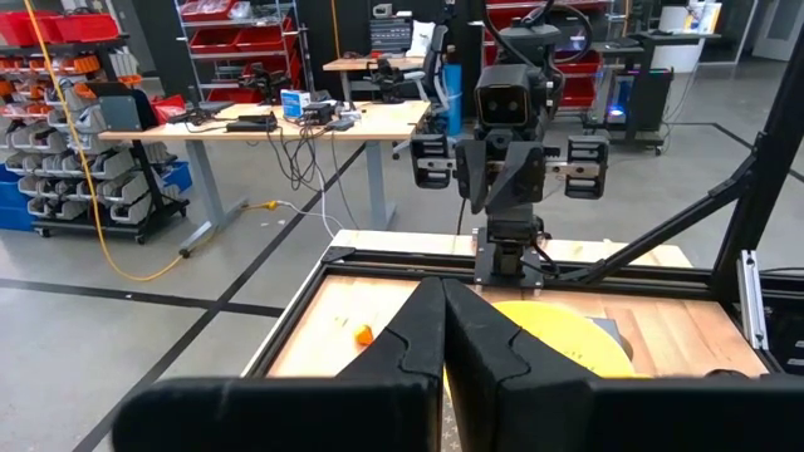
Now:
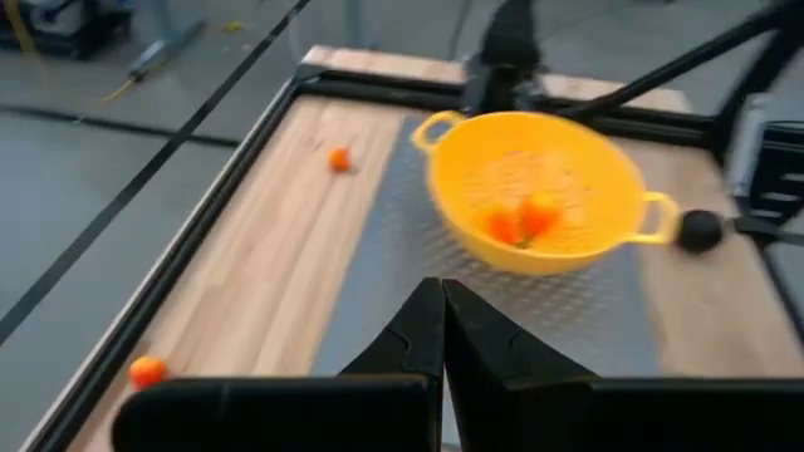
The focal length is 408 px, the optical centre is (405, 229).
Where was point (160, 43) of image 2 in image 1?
[208, 223]
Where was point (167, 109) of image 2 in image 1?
[208, 280]
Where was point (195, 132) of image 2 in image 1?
[231, 300]
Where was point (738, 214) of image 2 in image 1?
[764, 369]
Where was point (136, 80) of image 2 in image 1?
[184, 257]
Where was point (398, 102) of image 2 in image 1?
[416, 276]
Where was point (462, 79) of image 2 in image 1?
[473, 252]
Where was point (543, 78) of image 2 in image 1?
[546, 244]
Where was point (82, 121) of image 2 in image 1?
[133, 295]
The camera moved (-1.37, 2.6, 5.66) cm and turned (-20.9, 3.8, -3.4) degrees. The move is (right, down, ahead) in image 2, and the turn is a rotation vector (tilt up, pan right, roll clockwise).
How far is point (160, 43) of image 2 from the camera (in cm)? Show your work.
Same point in image 1: (208, 223)
Lens distortion: small
Without the rotation = (208, 223) rotated by (20.9, -3.8, 3.4) degrees = (160, 48)
Disparity in y = 48 - 43 = 5 px, too small to triangulate
Depth ~ 245.2 cm
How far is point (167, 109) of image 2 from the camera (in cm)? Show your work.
Same point in image 1: (208, 280)
Lens distortion: small
Without the rotation = (208, 280) rotated by (20.9, -3.8, 3.4) degrees = (169, 114)
Disparity in y = 114 - 109 = 5 px, too small to triangulate
Depth ~ 210.9 cm
